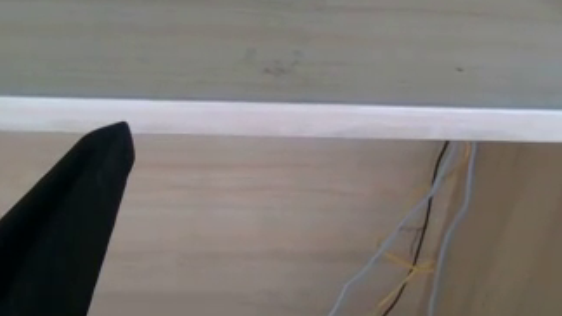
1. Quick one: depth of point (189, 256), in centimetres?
95.5
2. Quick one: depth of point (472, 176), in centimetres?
81.3
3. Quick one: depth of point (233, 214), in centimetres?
89.7
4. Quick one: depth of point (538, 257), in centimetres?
64.1
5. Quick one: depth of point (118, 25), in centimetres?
31.2
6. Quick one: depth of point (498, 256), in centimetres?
74.0
